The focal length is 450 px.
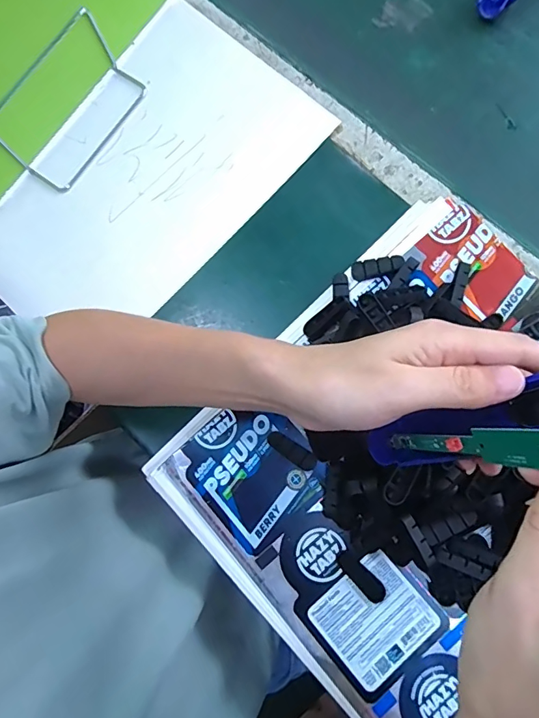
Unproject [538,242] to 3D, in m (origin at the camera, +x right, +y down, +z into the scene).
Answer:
(0.277, -0.120, 0.469)

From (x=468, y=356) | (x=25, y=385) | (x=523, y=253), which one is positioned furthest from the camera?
(x=523, y=253)

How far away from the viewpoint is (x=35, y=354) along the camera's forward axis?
0.326 metres

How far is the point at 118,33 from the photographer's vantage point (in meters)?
0.594

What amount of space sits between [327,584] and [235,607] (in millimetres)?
151

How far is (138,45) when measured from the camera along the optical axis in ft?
1.634

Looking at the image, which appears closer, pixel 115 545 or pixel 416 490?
pixel 416 490

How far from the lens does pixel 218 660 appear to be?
413mm

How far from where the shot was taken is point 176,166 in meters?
0.475

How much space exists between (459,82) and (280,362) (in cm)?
41.2

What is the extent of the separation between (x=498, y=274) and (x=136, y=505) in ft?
1.352

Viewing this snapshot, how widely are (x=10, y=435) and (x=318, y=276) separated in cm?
29.3

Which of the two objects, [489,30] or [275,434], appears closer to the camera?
[275,434]

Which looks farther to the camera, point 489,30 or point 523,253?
point 489,30

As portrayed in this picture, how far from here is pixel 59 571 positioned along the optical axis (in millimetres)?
308

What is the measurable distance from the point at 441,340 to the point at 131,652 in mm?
293

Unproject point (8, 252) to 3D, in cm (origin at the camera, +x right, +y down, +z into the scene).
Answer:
(-27.2, -11.1, 47.3)

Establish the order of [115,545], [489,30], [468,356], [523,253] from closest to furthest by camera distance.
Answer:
[468,356] → [115,545] → [523,253] → [489,30]

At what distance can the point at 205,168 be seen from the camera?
472 mm

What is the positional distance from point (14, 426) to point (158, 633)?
0.192 meters

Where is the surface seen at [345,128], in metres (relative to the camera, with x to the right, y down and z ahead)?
(0.078, -0.237, 0.467)

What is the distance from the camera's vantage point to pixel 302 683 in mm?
902

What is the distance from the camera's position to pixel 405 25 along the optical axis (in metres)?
0.495
